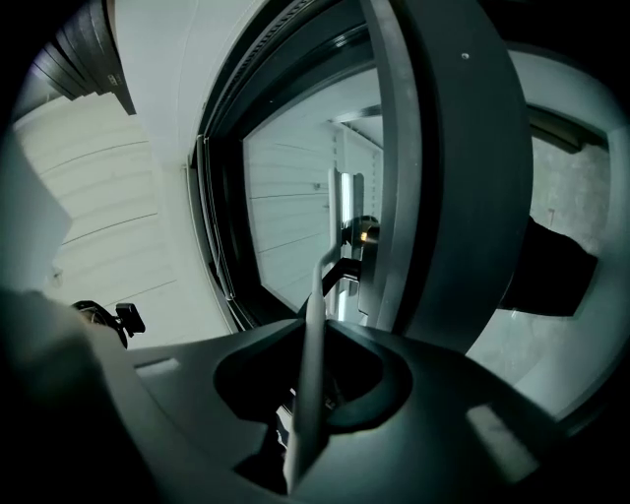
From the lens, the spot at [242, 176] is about 0.62 m away.
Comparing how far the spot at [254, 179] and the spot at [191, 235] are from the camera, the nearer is the spot at [191, 235].
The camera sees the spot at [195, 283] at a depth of 1.26 m.
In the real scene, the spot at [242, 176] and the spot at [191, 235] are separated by 0.92 m, point to point.
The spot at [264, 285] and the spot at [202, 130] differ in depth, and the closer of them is the spot at [202, 130].
